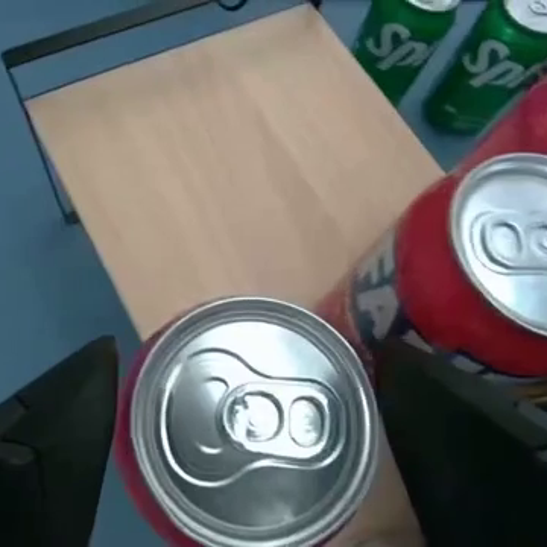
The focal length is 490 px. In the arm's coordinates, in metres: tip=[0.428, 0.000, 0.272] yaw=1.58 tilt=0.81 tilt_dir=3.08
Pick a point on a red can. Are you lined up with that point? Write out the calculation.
Red can: pixel (249, 418)
Spot straight below the gripper: (252, 358)
Gap right in the image ≈ -0.002 m
Gap up in the image ≈ -0.015 m
Image right, in the arm's axes = (cos(yaw), sin(yaw)) = (cos(1.58), sin(1.58)) = (-0.009, 1.000)
Image up, in the arm's axes = (-sin(yaw), cos(yaw)) = (-1.000, -0.009)
Move = gap right · image right + gap up · image up = -0.002 · (-0.009, 1.000) + (-0.015) · (-1.000, -0.009) = (0.015, -0.002) m
New position = tip + move = (0.428, 0.000) + (0.015, -0.002) = (0.443, -0.002) m
Distance to move = √(0.015² + (-0.002)²) = 0.015 m
Lined up (within 0.02 m)? 0.015 < 0.02, so yes
